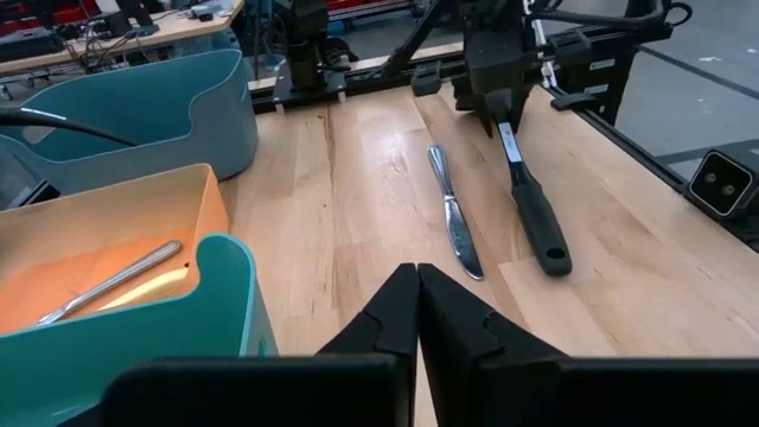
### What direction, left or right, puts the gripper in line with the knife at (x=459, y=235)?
I'm going with right.

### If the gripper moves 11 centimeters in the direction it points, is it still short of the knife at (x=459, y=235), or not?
yes

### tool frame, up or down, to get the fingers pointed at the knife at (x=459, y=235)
Move down.

